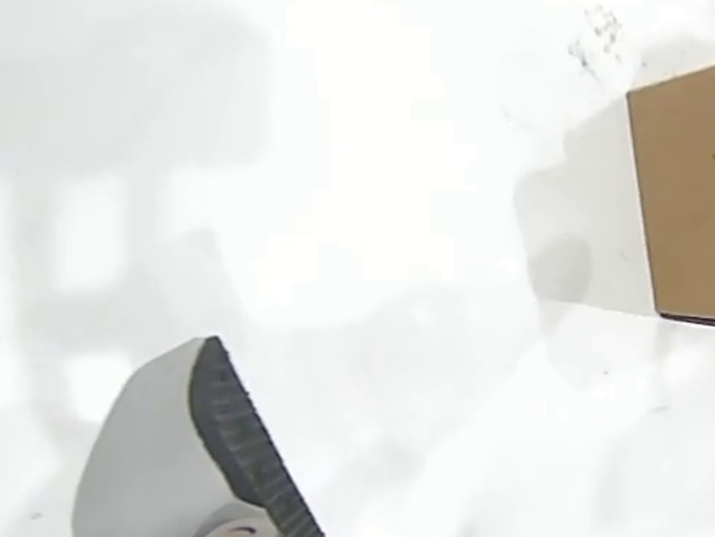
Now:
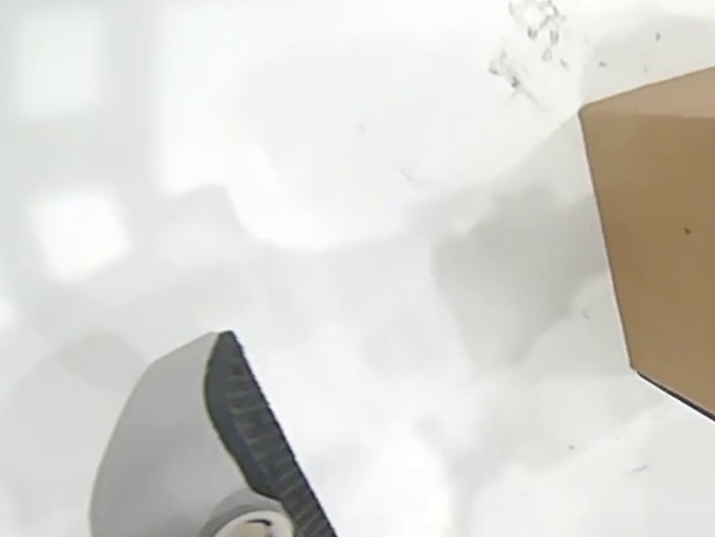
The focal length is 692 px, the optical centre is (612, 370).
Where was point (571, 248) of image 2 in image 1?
[615, 200]
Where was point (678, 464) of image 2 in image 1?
[690, 416]
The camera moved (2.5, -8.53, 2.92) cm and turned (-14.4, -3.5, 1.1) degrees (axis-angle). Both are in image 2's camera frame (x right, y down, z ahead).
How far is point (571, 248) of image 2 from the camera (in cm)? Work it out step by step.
In image 1: (615, 200)
Lens distortion: small
With the camera's turn undone = (615, 200) rotated by (14.4, 3.5, -1.1) degrees = (655, -2)
Parallax in y = -2 - 248 = -250 px
Pixels from centre = -2 - 370 = -372 px
Depth = (focal length * move down - pixels from centre * move ahead) / parallax = (692 * (-8.53) - (-372) * 2.92) / (-250) = (-5902.76 - (-1086.24)) / (-250) = -4816.52 / (-250) = 19.3 cm
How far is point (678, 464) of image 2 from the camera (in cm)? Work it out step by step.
In image 1: (690, 416)
Lens distortion: small
With the camera's turn undone = (690, 416) rotated by (14.4, 3.5, -1.1) degrees = (734, 238)
Parallax in y = 238 - 464 = -226 px
Pixels from centre = 238 - 370 = -132 px
Depth = (focal length * move down - pixels from centre * move ahead) / parallax = (692 * (-8.53) - (-132) * 2.92) / (-226) = (-5902.76 - (-385.44)) / (-226) = -5517.32 / (-226) = 24.4 cm
